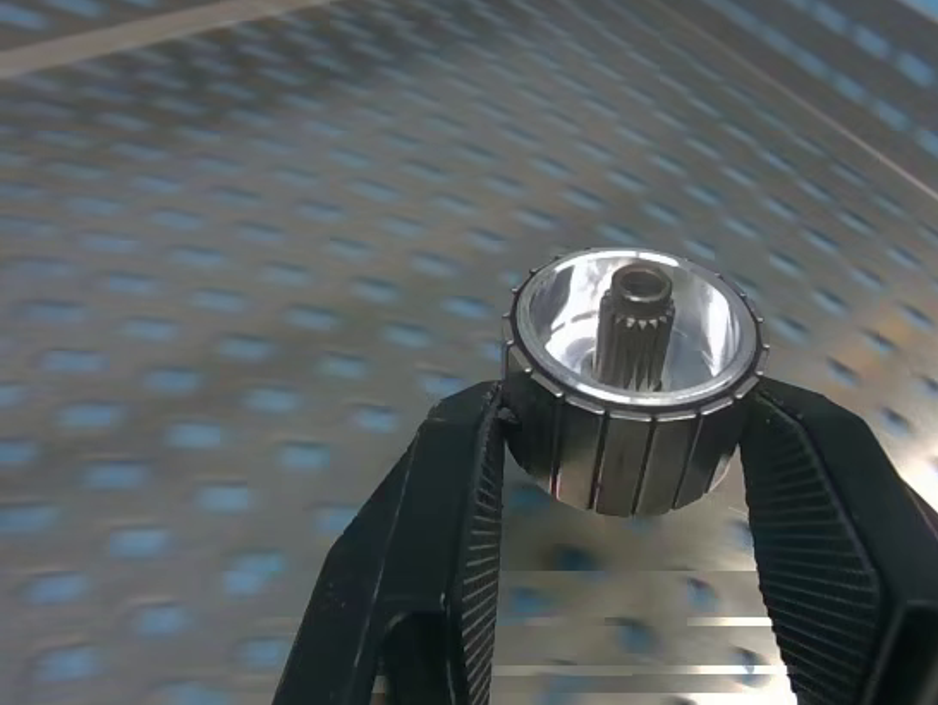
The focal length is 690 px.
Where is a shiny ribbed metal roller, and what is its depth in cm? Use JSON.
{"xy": [636, 349], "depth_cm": 8.8}
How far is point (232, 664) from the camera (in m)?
0.115
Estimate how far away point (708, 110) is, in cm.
23.0
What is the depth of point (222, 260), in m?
0.170
